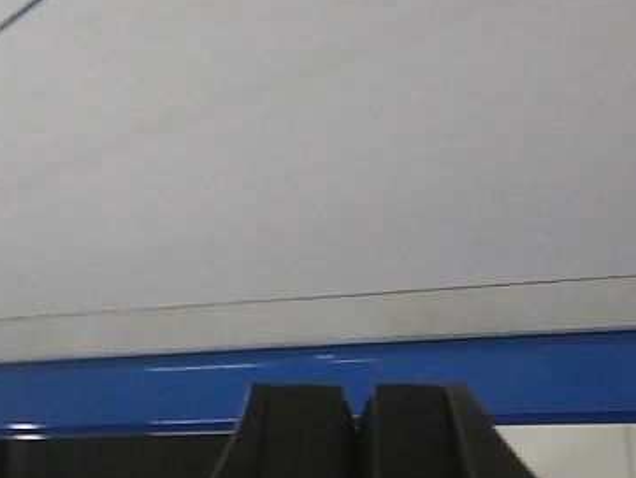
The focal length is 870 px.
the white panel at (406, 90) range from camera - 41.7 cm
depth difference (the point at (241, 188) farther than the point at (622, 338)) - 12.3 cm
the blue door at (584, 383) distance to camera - 35.1 cm
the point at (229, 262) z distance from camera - 46.7 cm
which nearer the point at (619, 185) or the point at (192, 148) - the point at (619, 185)
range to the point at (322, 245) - 44.2 cm
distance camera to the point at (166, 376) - 44.1 cm
